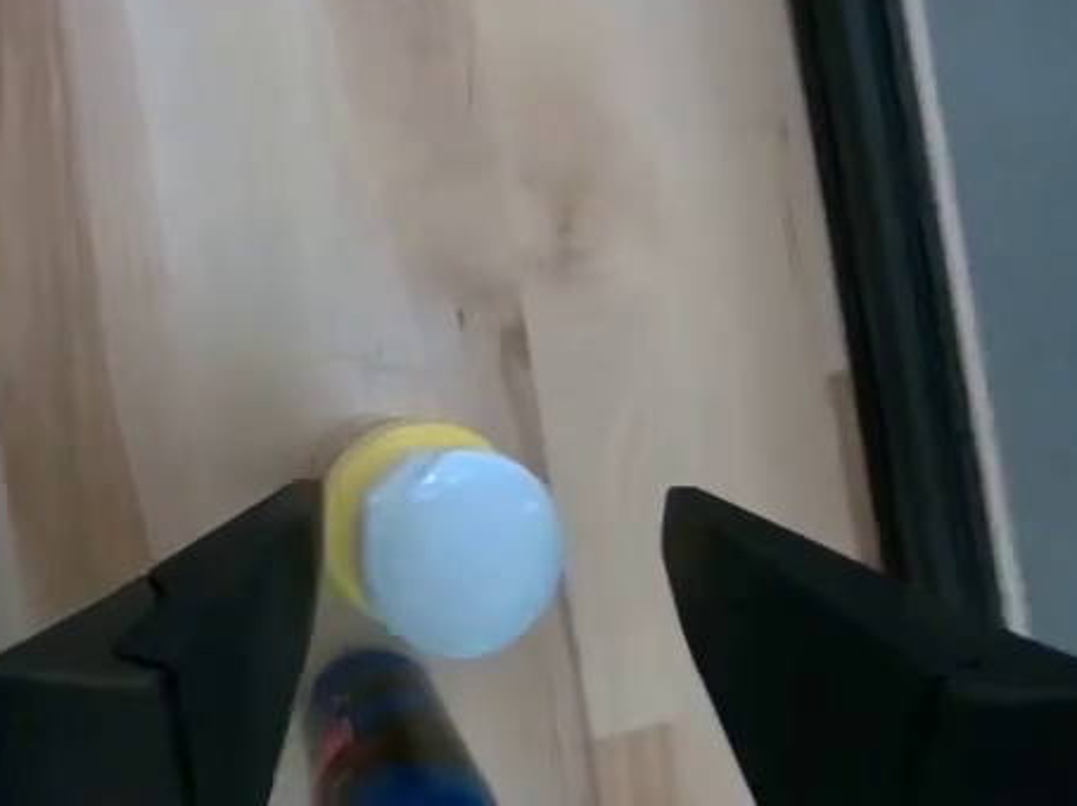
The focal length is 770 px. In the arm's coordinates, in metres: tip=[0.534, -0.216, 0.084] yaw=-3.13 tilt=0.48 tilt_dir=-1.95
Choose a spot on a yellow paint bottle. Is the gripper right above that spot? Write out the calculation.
Yellow paint bottle: pixel (437, 541)
Going straight down, the gripper lands at: (502, 514)
Error right in the picture ≈ -0.013 m
Error up in the picture ≈ -0.002 m
Picture right, in the arm's axes = (cos(yaw), sin(yaw)) = (cos(-3.13), sin(-3.13)) = (-1.000, -0.012)
Picture up, in the arm's axes = (-sin(yaw), cos(yaw)) = (0.012, -1.000)
Move = error right × picture right + error up × picture up = -0.013 × (-1.000, -0.012) + (-0.002) × (0.012, -1.000) = (0.013, 0.002) m
Target = tip + move = (0.534, -0.216) + (0.013, 0.002) = (0.547, -0.214) m
Length of the move = √(0.013² + 0.002²) = 0.013 m
Lined up (within 0.02 m)? 0.013 < 0.02, so yes
